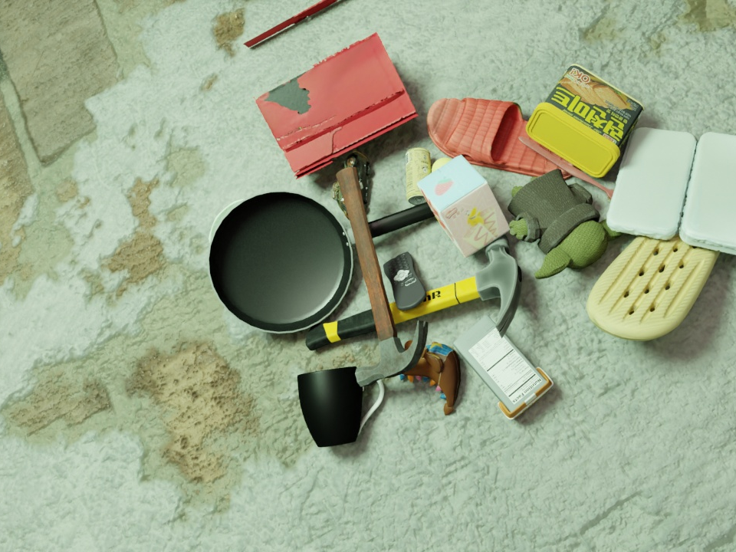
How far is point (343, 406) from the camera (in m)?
0.920
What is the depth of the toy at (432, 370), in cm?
96.6
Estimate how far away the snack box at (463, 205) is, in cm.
98.5
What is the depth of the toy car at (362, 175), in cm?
108.2
